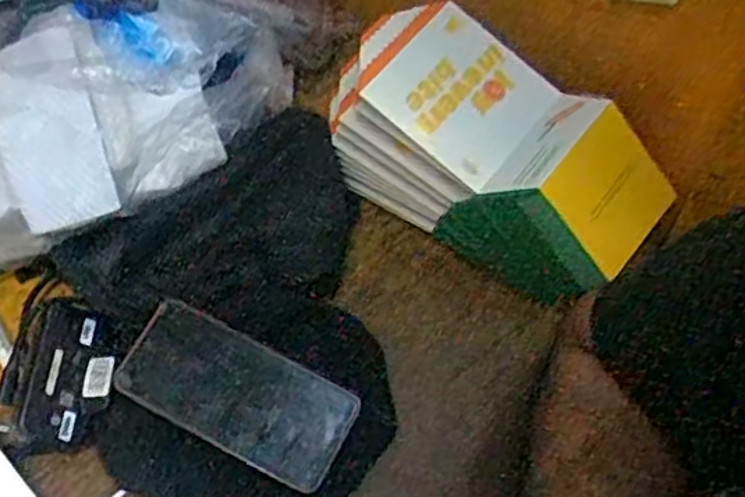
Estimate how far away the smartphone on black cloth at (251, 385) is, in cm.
54.8
